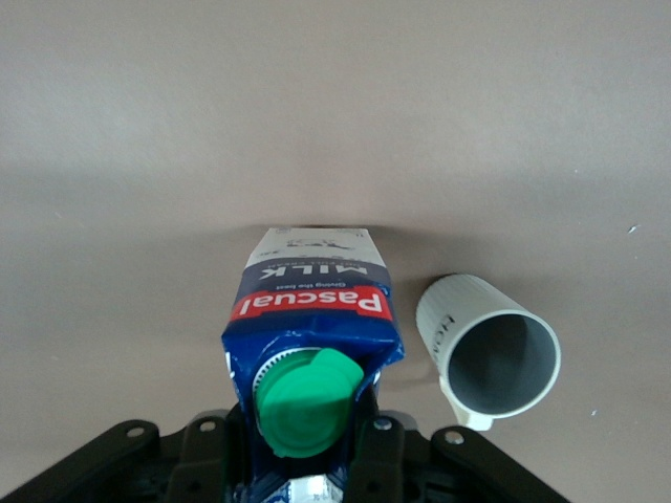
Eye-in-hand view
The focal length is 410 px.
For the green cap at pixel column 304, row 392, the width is 2.7 cm.
